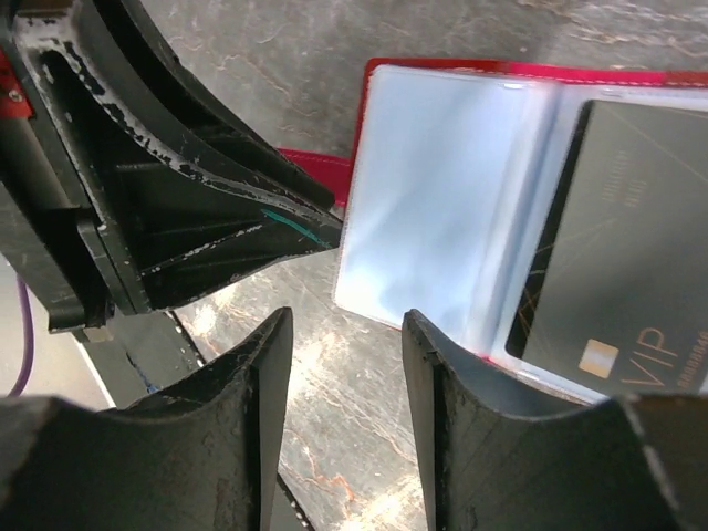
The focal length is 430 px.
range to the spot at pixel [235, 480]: 7.6 cm
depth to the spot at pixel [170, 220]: 14.1 cm
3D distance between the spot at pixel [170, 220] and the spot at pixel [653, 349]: 15.3 cm
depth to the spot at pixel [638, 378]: 13.0 cm
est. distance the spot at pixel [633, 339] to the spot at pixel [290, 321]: 10.5 cm
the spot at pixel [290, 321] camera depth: 14.3 cm
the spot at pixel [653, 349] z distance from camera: 12.6 cm
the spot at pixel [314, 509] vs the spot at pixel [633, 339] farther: the spot at pixel [314, 509]
